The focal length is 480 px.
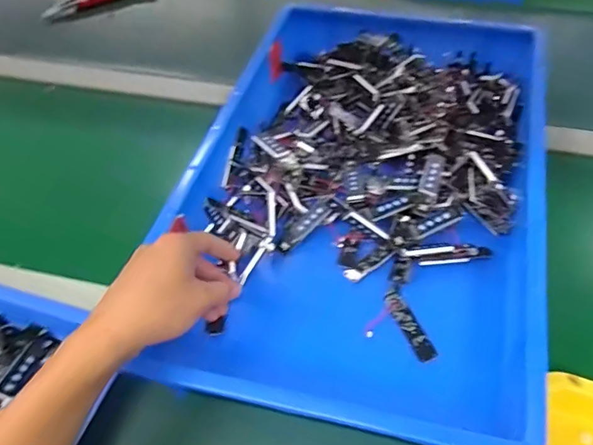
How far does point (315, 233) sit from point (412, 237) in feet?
0.352

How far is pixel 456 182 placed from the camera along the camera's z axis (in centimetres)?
52.0

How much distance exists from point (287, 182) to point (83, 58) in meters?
0.606

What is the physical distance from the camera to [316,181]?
0.547 metres

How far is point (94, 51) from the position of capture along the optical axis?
94.8cm

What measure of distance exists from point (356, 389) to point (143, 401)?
20.2 cm

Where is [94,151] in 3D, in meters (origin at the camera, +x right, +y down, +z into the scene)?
(-0.283, -0.100, 0.726)

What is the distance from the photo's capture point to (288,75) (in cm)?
68.9

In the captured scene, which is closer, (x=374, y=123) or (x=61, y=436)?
(x=61, y=436)

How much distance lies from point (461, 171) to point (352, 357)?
0.235 meters

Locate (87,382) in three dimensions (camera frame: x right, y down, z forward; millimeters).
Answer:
(-133, 104, 327)

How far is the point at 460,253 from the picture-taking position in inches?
18.89

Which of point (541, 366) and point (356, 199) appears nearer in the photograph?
point (541, 366)

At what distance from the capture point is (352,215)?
0.493 m

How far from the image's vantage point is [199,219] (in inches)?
20.25

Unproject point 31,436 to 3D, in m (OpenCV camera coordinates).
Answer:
(-0.158, 0.130, 0.309)

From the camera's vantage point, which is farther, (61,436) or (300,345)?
(300,345)

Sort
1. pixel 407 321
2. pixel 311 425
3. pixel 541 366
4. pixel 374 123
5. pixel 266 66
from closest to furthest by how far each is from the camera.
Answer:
pixel 541 366, pixel 407 321, pixel 311 425, pixel 374 123, pixel 266 66

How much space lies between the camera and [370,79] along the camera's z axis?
661 mm

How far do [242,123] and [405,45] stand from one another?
271mm

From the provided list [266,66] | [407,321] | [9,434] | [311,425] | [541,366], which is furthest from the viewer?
[266,66]

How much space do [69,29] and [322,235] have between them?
0.704 metres

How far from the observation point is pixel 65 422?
1.055 ft
